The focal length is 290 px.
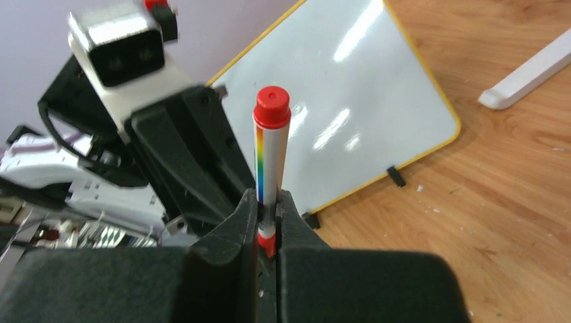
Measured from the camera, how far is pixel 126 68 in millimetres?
174

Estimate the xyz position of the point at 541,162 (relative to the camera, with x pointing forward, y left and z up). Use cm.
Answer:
(34.3, -31.0, -0.3)

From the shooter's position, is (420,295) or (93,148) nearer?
(420,295)

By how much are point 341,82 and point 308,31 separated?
85mm

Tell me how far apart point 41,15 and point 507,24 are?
0.82m

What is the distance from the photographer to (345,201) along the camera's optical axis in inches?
19.58

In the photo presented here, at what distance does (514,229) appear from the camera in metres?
0.33

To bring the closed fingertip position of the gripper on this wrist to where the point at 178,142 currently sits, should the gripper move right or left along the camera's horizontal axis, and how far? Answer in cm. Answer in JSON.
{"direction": "left", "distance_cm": 5.9}

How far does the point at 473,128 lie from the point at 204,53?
590mm

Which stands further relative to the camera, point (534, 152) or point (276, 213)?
point (534, 152)

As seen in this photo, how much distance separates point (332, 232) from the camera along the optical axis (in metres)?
0.48

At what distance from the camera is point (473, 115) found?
16.61 inches

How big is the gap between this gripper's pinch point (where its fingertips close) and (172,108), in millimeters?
90

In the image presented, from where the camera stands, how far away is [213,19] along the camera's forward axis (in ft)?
2.24

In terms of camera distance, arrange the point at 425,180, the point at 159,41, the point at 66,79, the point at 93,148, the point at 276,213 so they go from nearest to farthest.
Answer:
the point at 276,213, the point at 159,41, the point at 66,79, the point at 93,148, the point at 425,180

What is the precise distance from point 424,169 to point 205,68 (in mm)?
556

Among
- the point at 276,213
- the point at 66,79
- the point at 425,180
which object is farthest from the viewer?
the point at 425,180

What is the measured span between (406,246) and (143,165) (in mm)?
352

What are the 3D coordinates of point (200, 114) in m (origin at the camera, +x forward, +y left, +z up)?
(0.188, 0.053, 0.030)

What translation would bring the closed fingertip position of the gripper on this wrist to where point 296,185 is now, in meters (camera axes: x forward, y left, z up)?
(0.338, -0.029, -0.023)

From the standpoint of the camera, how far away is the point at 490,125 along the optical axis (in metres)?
0.40

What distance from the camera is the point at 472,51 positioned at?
47.2 centimetres

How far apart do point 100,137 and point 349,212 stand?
371 mm

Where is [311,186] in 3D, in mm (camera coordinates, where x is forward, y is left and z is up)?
(480, -47, -45)

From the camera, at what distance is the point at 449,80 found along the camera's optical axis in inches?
18.66

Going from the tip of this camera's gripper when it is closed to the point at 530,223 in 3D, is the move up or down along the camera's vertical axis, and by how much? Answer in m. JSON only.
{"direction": "down", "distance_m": 0.053}

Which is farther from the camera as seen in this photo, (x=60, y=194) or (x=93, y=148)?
(x=60, y=194)
